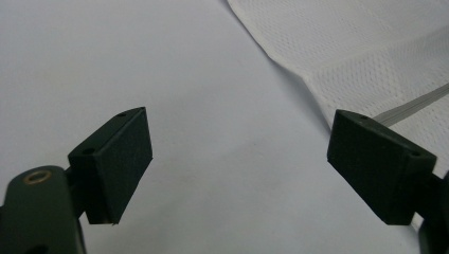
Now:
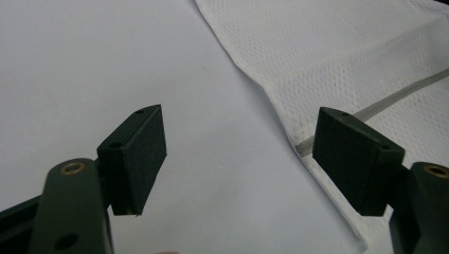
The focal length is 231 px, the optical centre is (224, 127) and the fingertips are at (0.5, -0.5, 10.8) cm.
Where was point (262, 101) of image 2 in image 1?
[300, 91]
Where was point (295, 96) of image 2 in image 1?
[335, 86]
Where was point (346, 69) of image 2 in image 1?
[387, 61]
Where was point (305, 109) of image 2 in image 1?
[347, 99]
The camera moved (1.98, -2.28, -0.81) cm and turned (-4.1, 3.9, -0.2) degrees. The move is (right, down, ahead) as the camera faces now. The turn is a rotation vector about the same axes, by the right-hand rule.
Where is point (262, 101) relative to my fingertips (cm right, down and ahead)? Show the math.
In image 1: (300, 91)
Lens distortion: small
With the camera's turn undone = (300, 91) rotated by (4.1, -3.9, 0.2) degrees = (284, 75)
Parallax in y = 75 - 101 = -26 px
Pixels from centre = 75 - 127 = -52 px
Depth = (focal length * move down - pixels from centre * move ahead) / parallax = (231 * (-2.28) - (-52) * (-0.81)) / (-26) = (-526.68 - 42.12) / (-26) = -568.8 / (-26) = 21.9 cm
Right of the camera = (x - centre x) * depth / focal length = (262 - 224) * 21.9 / 231 = 3.6 cm
Down from the camera = (y - centre y) * depth / focal length = (101 - 127) * 21.9 / 231 = -2.5 cm
Offset = (right, down, depth) - fingertips = (3.6, -2.5, 21.9) - (0.5, -0.5, 10.8) = (3.1, -2.0, 11.1) cm
Between the fingers? no
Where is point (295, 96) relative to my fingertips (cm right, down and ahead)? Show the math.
In image 1: (335, 86)
Lens distortion: small
With the camera's turn undone = (335, 86) rotated by (4.1, -3.9, 0.2) degrees = (318, 71)
Parallax in y = 71 - 96 = -25 px
Pixels from centre = 71 - 127 = -56 px
Depth = (focal length * move down - pixels from centre * move ahead) / parallax = (231 * (-2.28) - (-56) * (-0.81)) / (-25) = (-526.68 - 45.36) / (-25) = -572.04 / (-25) = 22.9 cm
Right of the camera = (x - centre x) * depth / focal length = (295 - 224) * 22.9 / 231 = 7.0 cm
Down from the camera = (y - centre y) * depth / focal length = (96 - 127) * 22.9 / 231 = -3.1 cm
Offset = (right, down, depth) - fingertips = (7.0, -3.1, 22.9) - (0.5, -0.5, 10.8) = (6.5, -2.6, 12.1) cm
Between the fingers? no
